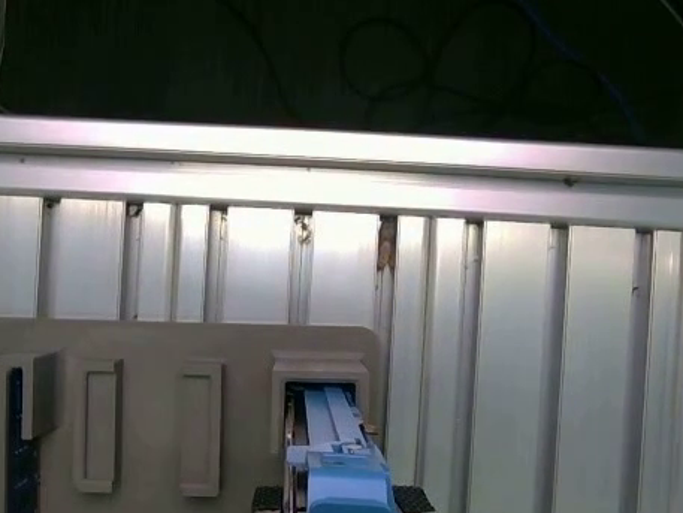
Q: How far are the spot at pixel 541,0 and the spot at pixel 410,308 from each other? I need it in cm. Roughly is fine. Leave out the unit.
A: 107
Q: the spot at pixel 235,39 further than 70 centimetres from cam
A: yes
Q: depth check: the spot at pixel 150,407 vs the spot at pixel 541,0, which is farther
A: spot at pixel 541,0
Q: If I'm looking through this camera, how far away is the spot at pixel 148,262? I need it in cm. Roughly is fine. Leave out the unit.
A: 27
